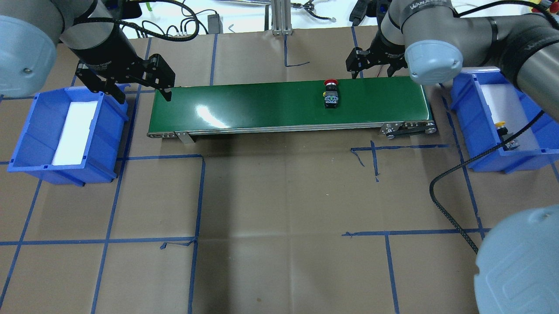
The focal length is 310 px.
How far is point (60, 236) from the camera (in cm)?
82.4
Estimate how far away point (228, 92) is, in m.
0.900
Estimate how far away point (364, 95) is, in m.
0.869
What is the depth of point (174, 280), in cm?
75.7
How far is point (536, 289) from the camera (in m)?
0.199
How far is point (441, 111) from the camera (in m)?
0.911
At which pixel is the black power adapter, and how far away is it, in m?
(215, 25), 1.210 m
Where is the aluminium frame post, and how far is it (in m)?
(281, 15), 0.995 m
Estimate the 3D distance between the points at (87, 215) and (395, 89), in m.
0.929
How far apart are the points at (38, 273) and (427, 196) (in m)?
1.031
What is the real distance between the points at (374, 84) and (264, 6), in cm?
63.1
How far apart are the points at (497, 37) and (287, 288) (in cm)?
64.8
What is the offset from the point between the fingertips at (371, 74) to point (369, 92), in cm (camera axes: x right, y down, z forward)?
2.4, 2.5, 10.2
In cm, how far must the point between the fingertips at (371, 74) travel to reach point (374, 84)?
11.8
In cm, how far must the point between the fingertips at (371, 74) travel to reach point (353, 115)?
12.2
